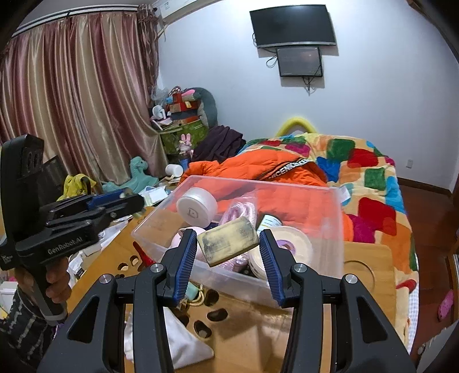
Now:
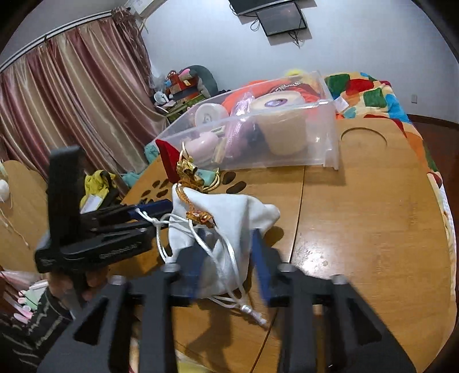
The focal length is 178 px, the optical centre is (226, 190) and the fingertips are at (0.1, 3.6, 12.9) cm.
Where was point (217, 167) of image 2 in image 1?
[201, 284]
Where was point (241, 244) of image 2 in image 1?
out of view
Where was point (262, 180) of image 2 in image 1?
[243, 316]
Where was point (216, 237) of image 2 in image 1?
out of view
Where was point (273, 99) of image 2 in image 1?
[279, 240]
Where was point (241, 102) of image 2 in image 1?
[240, 205]
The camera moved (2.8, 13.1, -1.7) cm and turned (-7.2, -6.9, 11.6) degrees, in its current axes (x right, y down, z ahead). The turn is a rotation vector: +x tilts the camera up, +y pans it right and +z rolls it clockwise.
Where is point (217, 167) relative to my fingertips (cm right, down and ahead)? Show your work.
In image 1: (201, 284)
Lens distortion: too large to triangulate
Estimated depth ≈ 24.8 cm
Right of the camera = (x − centre x) × depth / focal length = (217 − 226) × 24.8 / 178 = -1.3 cm
Down from the camera = (y − centre y) × depth / focal length = (167 − 190) × 24.8 / 178 = -3.2 cm
Offset = (right, down, depth) − fingertips = (-1.3, -3.2, 24.8) − (0.1, 3.6, 12.9) = (-1.4, -6.8, 11.9) cm
Between the fingers? no
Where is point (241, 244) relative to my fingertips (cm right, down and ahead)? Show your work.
In image 1: out of view, so can't triangulate
Estimated depth ≈ 11.8 cm
Right of the camera ≈ 1.1 cm
Down from the camera ≈ 3.7 cm
Offset = (right, down, depth) − fingertips = (1.1, 3.7, 11.8) − (0.1, 3.6, 12.9) = (1.0, 0.1, -1.1) cm
Between the fingers? yes
